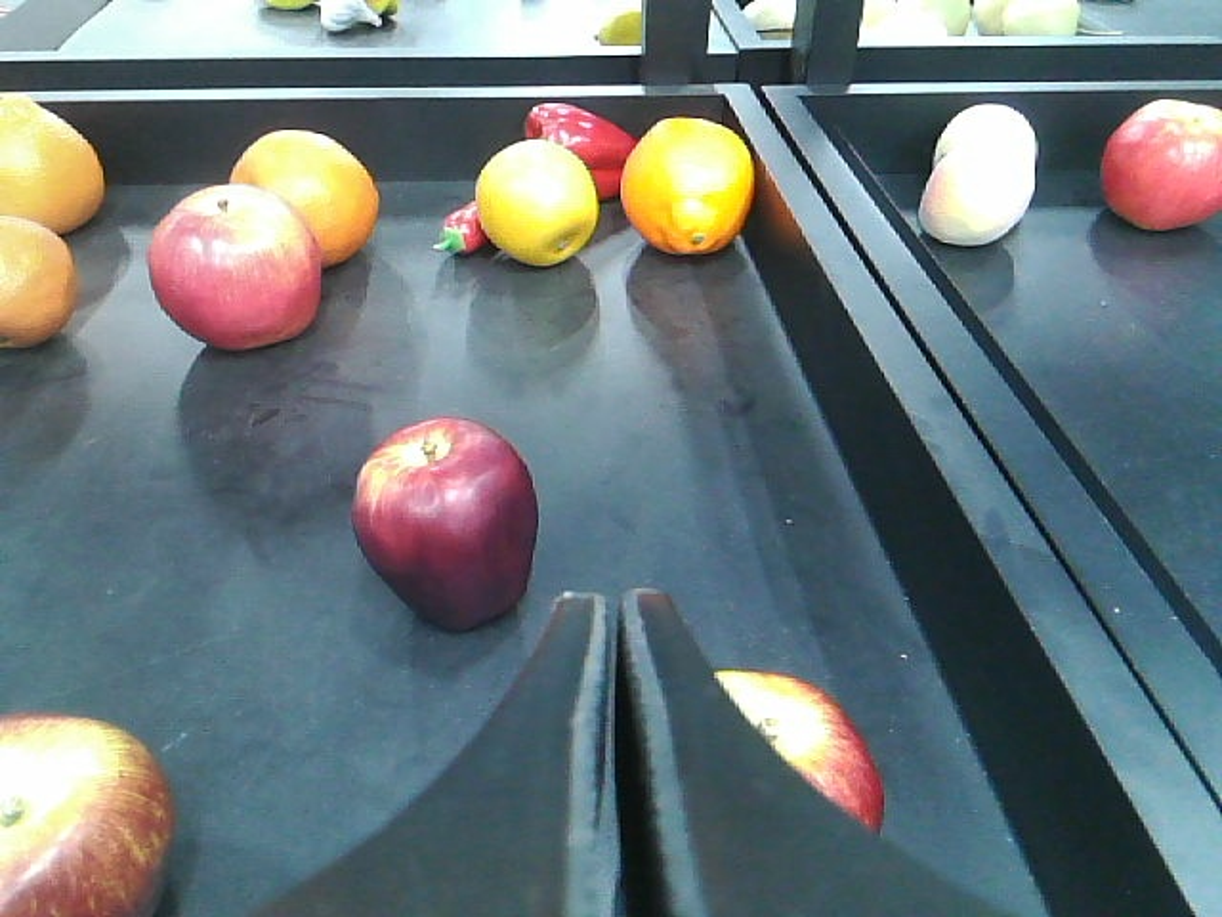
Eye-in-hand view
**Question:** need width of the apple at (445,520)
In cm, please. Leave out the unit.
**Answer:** 8.7

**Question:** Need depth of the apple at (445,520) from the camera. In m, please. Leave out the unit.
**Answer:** 0.357

